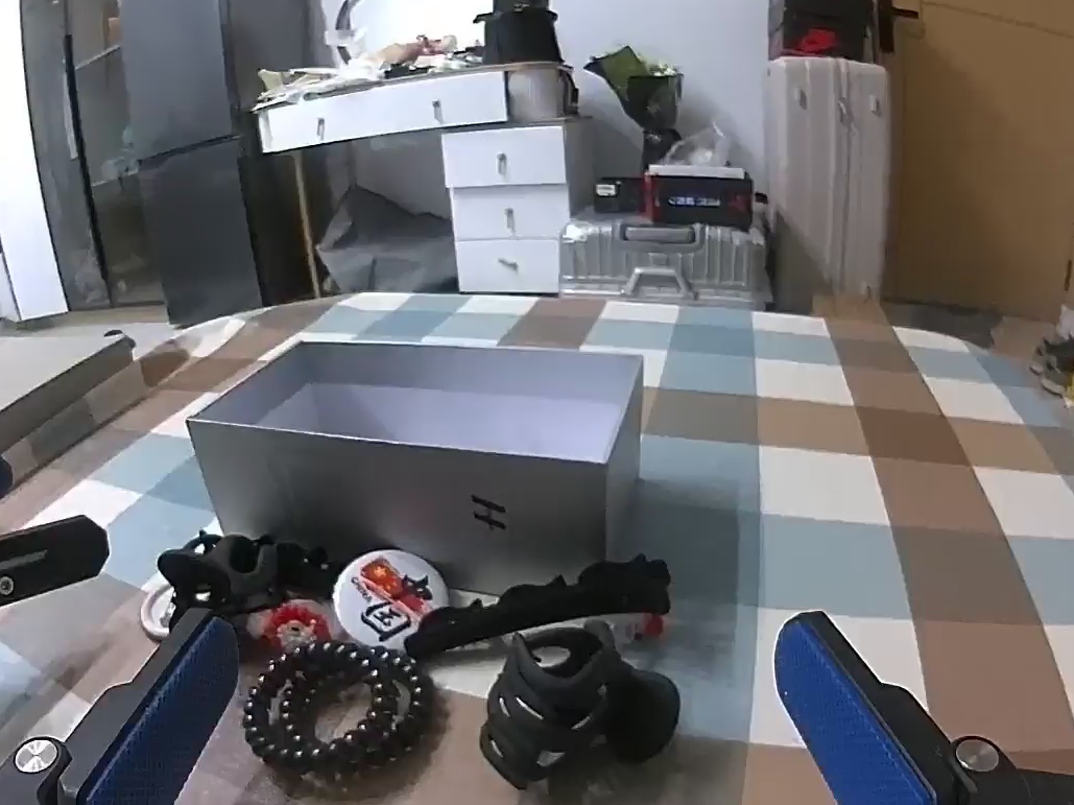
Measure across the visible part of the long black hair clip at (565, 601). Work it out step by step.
Real size ≈ 9.0 cm
Opposite edges: (412, 631), (671, 581)
Apparent size = √((671 - 412)² + (631 - 581)²) = 264 px
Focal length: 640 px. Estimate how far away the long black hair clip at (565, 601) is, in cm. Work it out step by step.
Depth = focal length × real size / apparent size = 640 × 9.0 / 264 = 21.8 cm
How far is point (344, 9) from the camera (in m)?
1.837
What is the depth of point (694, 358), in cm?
43.4
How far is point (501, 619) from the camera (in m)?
0.210
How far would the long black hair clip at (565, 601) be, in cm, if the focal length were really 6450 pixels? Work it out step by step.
Depth = focal length × real size / apparent size = 6450 × 9.0 / 264 = 219.9 cm
